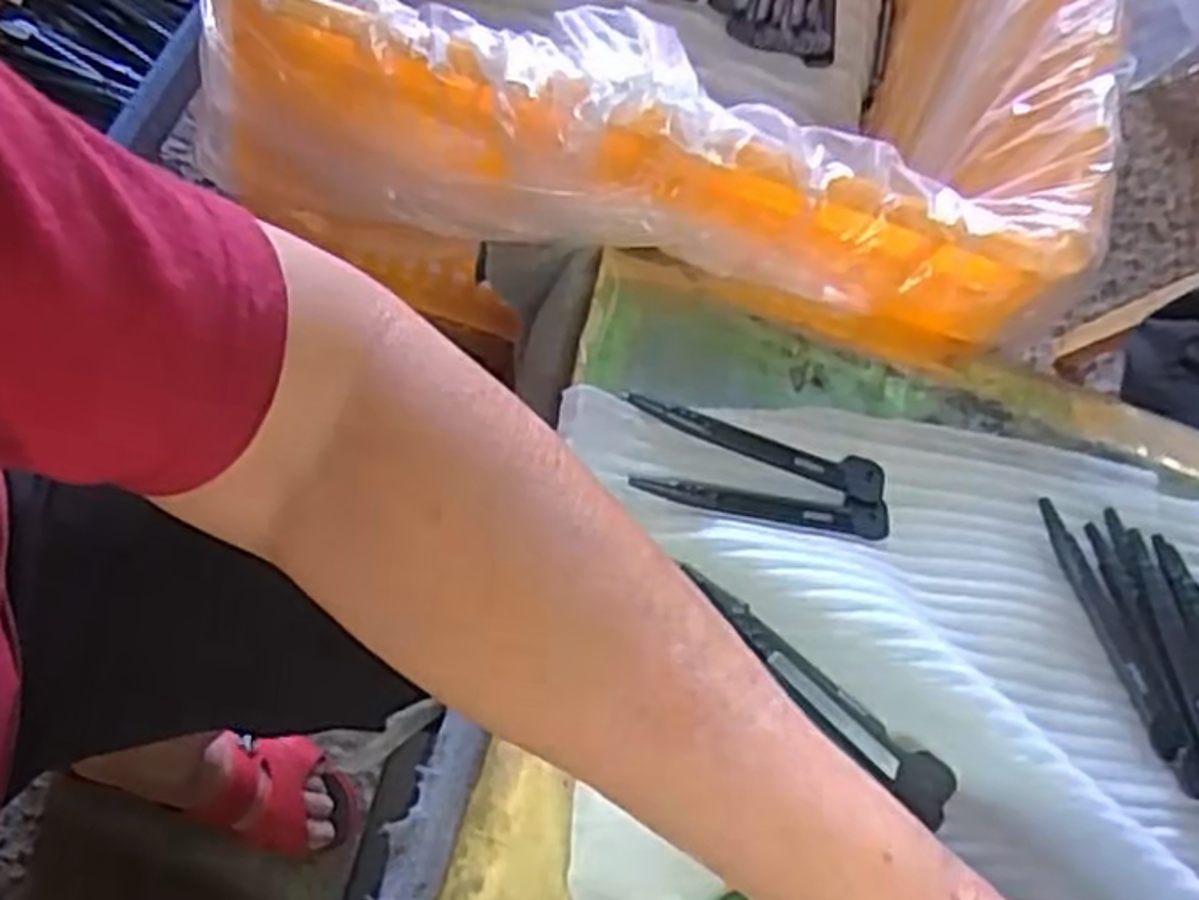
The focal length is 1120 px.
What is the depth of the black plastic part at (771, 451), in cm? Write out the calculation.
Edge pixels: (625, 399), (884, 474)
Actual size: about 9.6 cm
Size in pixels = sqrt((884 - 625)^2 + (474 - 399)^2) = 270 px
Distance from the camera = focal length * actual size / size in pixels = 1120 * 9.6 / 270 = 39.8 cm
